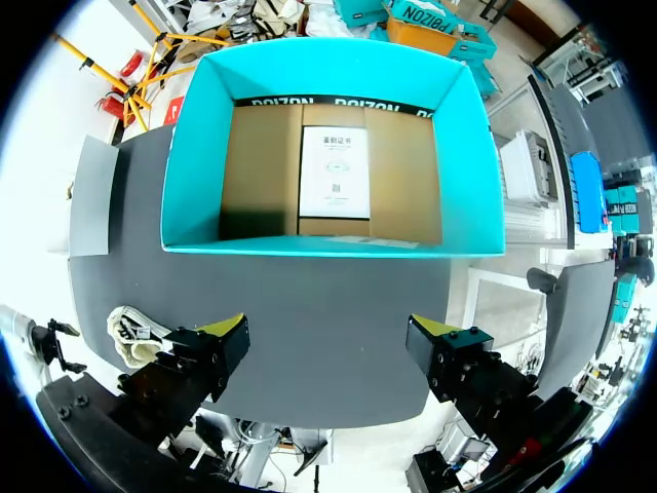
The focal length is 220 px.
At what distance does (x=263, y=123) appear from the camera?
341 millimetres

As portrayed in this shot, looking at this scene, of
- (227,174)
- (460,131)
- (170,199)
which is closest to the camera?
(170,199)

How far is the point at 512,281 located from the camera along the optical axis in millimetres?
445

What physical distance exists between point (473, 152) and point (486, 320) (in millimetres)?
498

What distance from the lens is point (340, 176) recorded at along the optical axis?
1.144ft

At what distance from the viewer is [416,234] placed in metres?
0.35

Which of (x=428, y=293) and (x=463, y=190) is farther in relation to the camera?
(x=428, y=293)

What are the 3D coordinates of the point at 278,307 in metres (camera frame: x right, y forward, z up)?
(-0.087, 0.350, -0.108)

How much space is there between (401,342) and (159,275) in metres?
0.50

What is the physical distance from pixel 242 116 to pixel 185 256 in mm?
287

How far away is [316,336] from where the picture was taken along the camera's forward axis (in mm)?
352

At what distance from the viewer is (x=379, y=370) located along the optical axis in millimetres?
355

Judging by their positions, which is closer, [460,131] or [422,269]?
[460,131]

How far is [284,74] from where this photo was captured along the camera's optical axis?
10.29 inches

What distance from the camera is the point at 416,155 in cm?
34.6

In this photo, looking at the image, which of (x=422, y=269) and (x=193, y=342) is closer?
(x=193, y=342)

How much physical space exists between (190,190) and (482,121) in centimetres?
41.4

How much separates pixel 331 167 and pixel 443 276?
27.8 cm

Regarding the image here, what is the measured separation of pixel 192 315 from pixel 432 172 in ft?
1.74

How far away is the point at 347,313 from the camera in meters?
0.35

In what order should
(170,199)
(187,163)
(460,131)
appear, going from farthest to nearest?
(460,131) > (187,163) > (170,199)

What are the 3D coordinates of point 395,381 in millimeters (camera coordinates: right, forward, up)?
(132, 356, -275)

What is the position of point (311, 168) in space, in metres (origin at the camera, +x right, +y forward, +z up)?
(-0.031, 0.348, 0.125)
